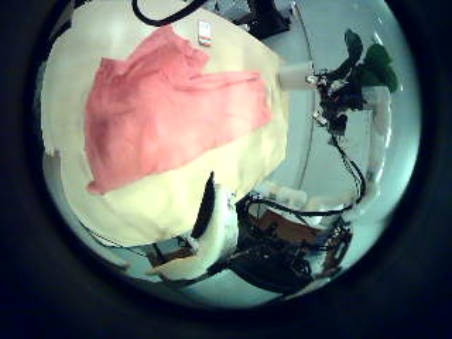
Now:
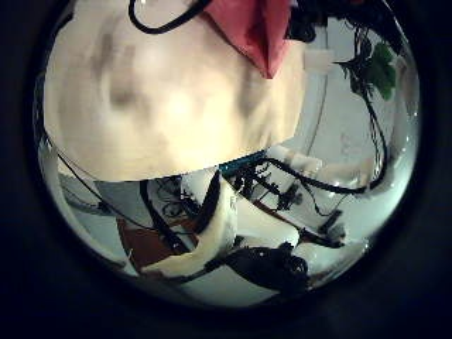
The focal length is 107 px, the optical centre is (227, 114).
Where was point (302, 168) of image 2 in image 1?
[289, 201]
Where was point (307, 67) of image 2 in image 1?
[284, 88]
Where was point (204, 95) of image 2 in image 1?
[167, 204]
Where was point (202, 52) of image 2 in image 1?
[150, 185]
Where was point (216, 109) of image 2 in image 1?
[181, 205]
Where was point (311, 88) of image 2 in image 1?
[299, 95]
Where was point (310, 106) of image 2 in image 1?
[301, 115]
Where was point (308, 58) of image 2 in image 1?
[285, 79]
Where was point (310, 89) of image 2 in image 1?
[298, 97]
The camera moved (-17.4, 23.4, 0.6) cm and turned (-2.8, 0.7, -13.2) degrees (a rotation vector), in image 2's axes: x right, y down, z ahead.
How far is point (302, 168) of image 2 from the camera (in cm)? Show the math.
In image 1: (289, 201)
Lens distortion: too large to triangulate
Depth by eye ≈ 42.1 cm
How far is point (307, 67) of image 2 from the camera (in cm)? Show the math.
In image 1: (284, 88)
Lens distortion: too large to triangulate
Depth by eye ≈ 61.0 cm
